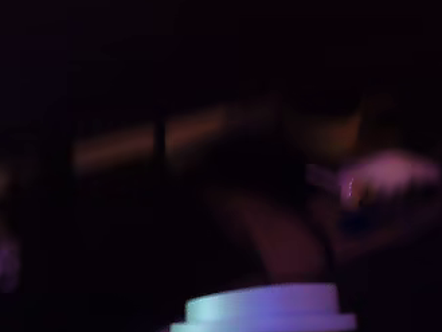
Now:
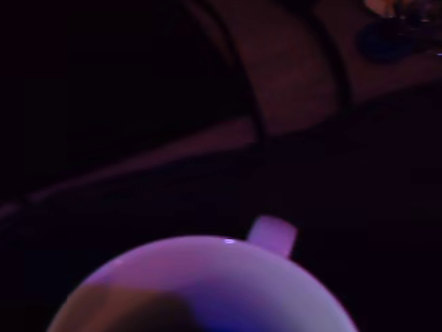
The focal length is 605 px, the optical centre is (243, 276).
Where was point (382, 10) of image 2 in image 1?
[352, 206]
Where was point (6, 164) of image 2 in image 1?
[92, 317]
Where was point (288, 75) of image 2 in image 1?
[287, 249]
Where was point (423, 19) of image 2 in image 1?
[385, 206]
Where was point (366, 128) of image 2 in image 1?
[344, 276]
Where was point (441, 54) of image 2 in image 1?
[401, 227]
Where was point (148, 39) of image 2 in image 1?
[187, 235]
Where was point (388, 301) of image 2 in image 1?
out of view
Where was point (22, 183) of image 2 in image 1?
[102, 328]
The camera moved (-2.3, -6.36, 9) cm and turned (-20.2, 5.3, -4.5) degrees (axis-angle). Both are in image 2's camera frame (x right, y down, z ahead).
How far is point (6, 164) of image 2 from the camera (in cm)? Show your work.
In image 1: (92, 317)
Lens distortion: small
Corrected for the turn = (92, 317) rotated by (20.2, -5.3, 4.5) degrees = (28, 81)
Parallax in y = 81 − 164 = -83 px
Pixels from centre = 81 − 276 = -195 px
Depth = (focal length × move down − pixels from centre × move ahead) / parallax = (605 × (-6.36) − (-195) × 9) / (-83) = (-3847.8 − (-1755)) / (-83) = -2092.8 / (-83) = 25.2 cm
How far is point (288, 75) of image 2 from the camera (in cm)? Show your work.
In image 1: (287, 249)
Lens distortion: small
Corrected for the turn = (287, 249) rotated by (20.2, -5.3, 4.5) degrees = (243, 24)
Parallax in y = 24 − 75 = -51 px
Pixels from centre = 24 − 276 = -252 px
Depth = (focal length × move down − pixels from centre × move ahead) / parallax = (605 × (-6.36) − (-252) × 9) / (-51) = (-3847.8 − (-2268)) / (-51) = -1579.8 / (-51) = 31.0 cm
